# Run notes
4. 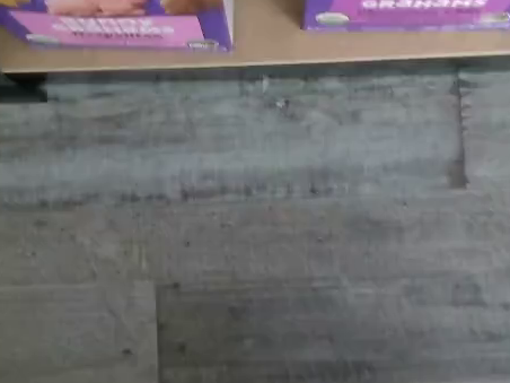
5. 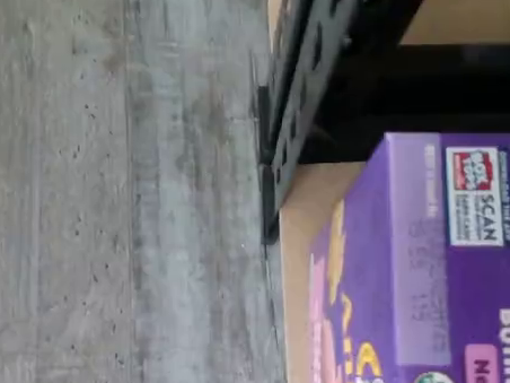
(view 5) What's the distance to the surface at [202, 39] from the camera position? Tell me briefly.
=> I'd say 477 mm.
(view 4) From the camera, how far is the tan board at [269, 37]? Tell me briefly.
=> It's roughly 464 mm from the lens.
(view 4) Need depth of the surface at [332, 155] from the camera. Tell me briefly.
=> The depth is 526 mm.
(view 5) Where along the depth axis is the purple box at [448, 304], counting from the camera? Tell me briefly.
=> I'd say 160 mm.
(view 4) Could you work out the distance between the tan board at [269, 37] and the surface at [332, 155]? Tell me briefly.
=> Best guess: 110 mm.
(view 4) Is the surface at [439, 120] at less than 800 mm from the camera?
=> yes
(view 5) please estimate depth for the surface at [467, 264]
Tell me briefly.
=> Approximately 163 mm.
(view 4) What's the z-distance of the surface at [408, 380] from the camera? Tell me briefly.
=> It's 506 mm away.
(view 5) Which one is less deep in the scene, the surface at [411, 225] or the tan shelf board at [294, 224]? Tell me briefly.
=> The surface at [411, 225] is closest.
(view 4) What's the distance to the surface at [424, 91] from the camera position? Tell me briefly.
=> Looks like 528 mm.
